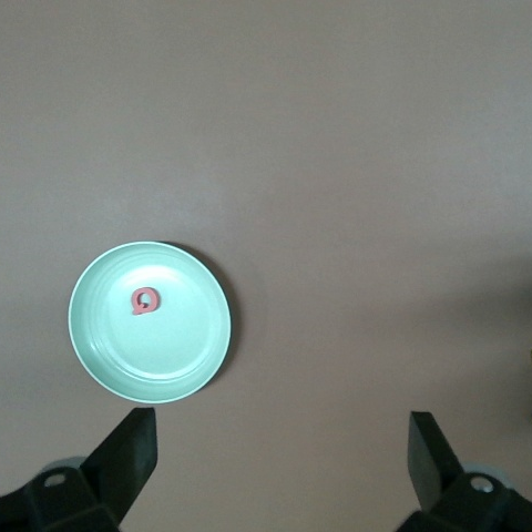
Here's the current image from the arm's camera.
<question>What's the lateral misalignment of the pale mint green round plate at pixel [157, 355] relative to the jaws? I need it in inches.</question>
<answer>7.2 in left</answer>
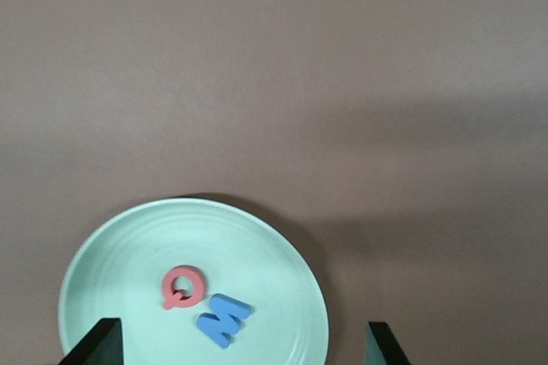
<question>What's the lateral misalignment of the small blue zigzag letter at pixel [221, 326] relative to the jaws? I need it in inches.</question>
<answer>1.1 in left</answer>
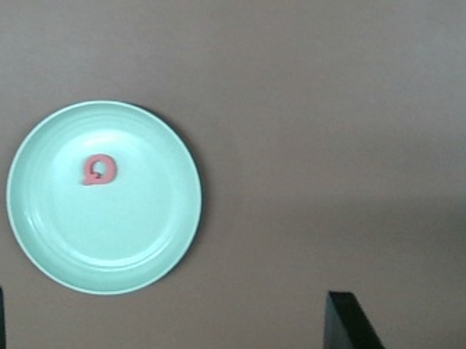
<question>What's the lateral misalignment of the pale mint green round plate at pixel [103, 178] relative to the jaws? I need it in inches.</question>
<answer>3.6 in left</answer>
